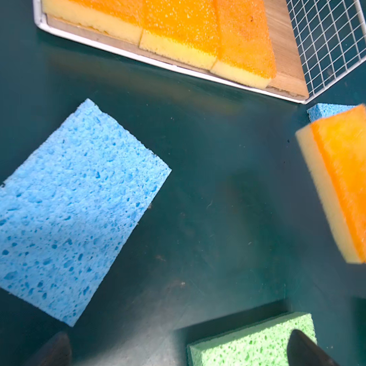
The Euclidean distance from the gripper fingertips to the blue sponge located at [58, 211] is 9.7 cm.
The TCP reaches the green sponge located at [244, 355] after a tool-frame translation of 5.0 cm to the right, 7.3 cm down and 4.3 cm forward.
